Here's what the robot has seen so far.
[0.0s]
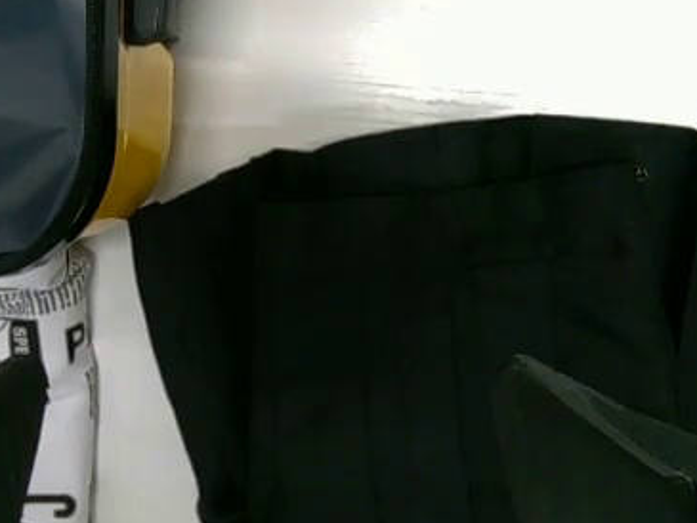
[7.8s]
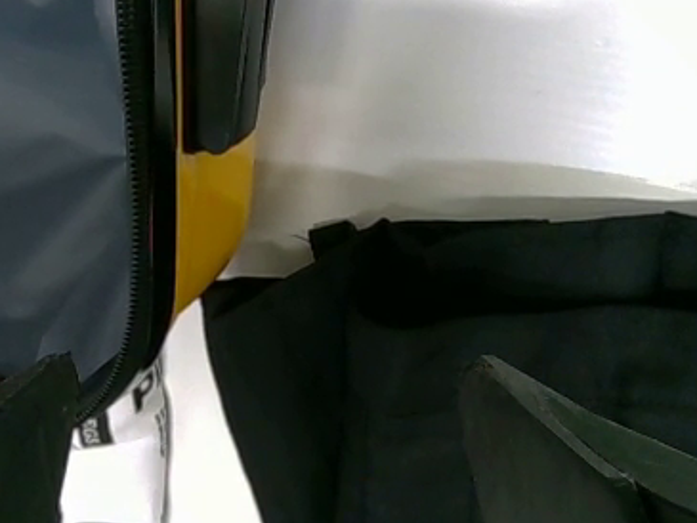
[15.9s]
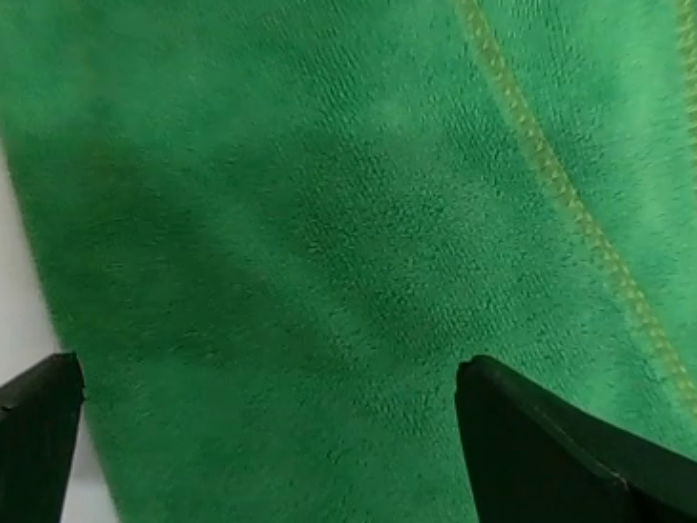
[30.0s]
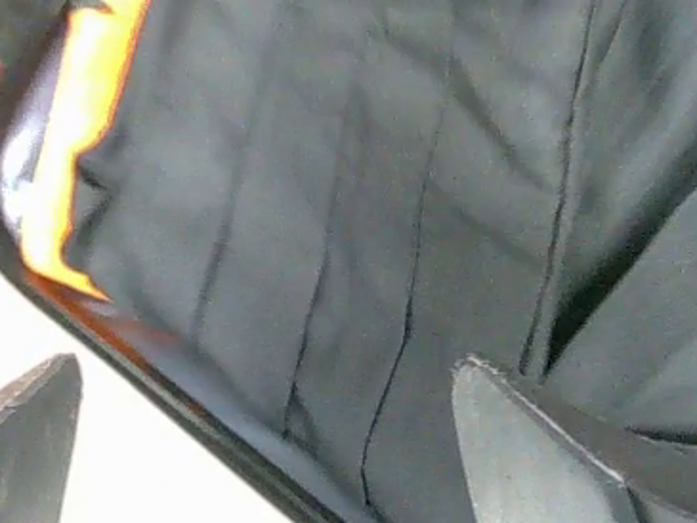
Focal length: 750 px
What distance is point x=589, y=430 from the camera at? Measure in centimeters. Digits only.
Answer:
10
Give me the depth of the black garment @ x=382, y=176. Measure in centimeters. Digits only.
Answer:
26
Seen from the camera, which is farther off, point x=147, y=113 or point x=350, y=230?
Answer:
point x=147, y=113
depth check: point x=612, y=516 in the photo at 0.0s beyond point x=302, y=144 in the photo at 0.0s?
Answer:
No
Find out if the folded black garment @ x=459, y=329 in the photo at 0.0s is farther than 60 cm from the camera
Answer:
No
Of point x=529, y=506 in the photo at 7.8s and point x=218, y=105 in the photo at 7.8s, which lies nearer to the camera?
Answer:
point x=529, y=506 in the photo at 7.8s
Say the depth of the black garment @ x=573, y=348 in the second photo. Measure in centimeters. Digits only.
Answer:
26
